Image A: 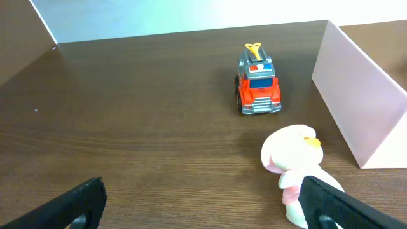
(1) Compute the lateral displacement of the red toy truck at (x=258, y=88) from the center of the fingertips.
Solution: Right: 0.08 meters.
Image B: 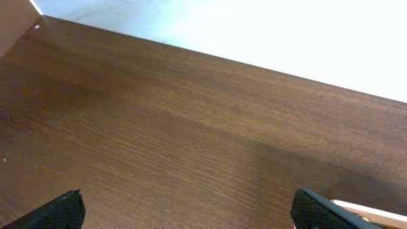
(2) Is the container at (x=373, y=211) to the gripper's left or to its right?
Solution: Right.
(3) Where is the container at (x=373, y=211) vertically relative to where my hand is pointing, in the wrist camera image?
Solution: Down: 0.10 meters.
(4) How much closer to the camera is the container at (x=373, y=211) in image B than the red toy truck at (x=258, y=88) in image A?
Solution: 0.08 meters.
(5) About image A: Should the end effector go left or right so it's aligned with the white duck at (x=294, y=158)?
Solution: Right.
